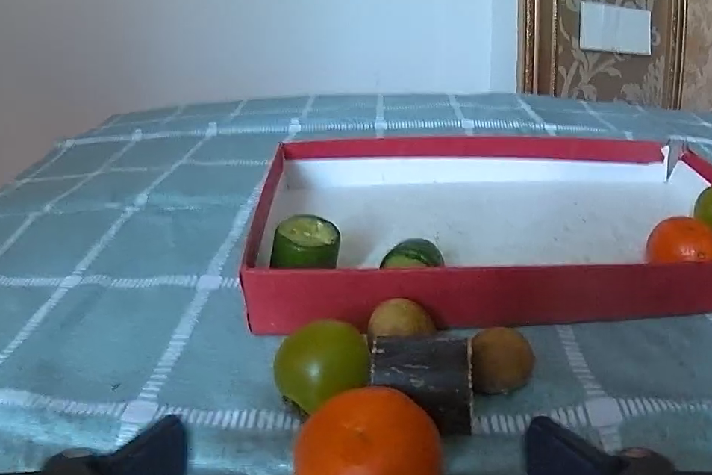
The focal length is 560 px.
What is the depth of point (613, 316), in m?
0.25
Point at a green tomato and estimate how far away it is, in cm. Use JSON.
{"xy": [322, 361], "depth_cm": 19.1}
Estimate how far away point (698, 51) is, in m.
1.00
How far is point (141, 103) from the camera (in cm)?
85.5
